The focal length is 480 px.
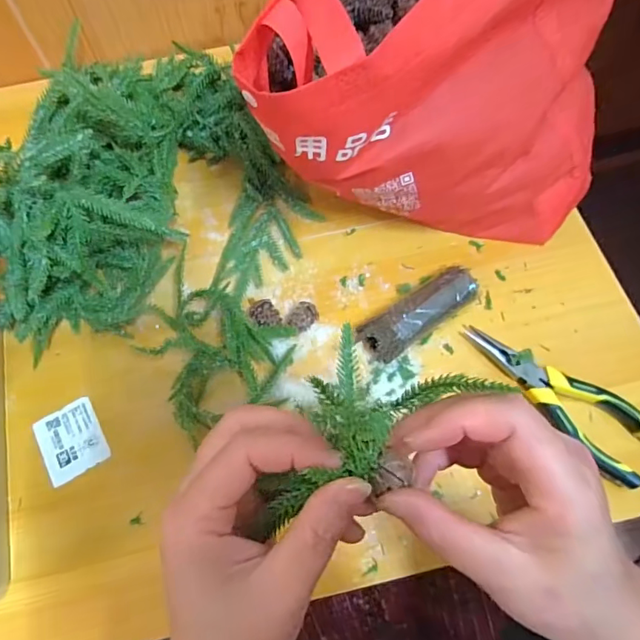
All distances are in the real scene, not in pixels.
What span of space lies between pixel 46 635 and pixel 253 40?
17.02 inches

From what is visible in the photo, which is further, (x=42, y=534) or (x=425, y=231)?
(x=425, y=231)

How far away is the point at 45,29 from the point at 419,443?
2.015 feet

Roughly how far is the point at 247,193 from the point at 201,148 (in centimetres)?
7.3

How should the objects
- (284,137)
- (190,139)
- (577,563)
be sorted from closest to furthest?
1. (577,563)
2. (284,137)
3. (190,139)

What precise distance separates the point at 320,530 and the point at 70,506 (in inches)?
11.62

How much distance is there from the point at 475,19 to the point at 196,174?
305 millimetres

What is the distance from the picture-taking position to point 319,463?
0.185 meters

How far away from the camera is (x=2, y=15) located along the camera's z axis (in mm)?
505

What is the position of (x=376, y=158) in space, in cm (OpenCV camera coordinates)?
(4.1, -12.0, 35.8)

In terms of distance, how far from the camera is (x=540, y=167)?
0.413 metres

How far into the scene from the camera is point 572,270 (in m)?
0.452

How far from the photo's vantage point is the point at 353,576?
34.9 centimetres

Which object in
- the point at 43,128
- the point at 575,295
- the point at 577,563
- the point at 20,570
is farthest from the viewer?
the point at 575,295

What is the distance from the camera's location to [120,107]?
15.88 inches

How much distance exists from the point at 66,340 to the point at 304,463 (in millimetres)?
340

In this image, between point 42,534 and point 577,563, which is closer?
point 577,563

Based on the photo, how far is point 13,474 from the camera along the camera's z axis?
0.380 metres

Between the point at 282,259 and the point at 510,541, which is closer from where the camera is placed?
the point at 510,541

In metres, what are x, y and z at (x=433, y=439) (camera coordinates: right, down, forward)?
(0.042, 0.045, 0.184)

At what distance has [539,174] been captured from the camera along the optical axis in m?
0.417

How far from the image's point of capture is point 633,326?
42.9 cm

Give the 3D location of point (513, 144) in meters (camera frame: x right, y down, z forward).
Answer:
(0.153, -0.140, 0.389)
